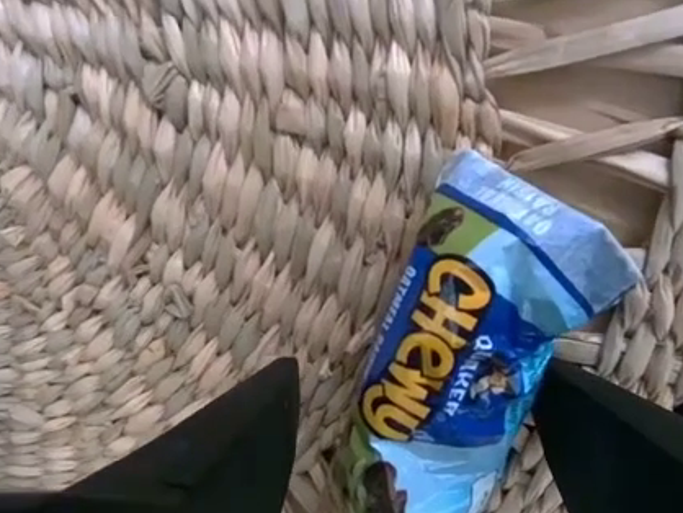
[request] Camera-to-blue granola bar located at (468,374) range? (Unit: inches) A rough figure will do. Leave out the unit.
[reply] 4
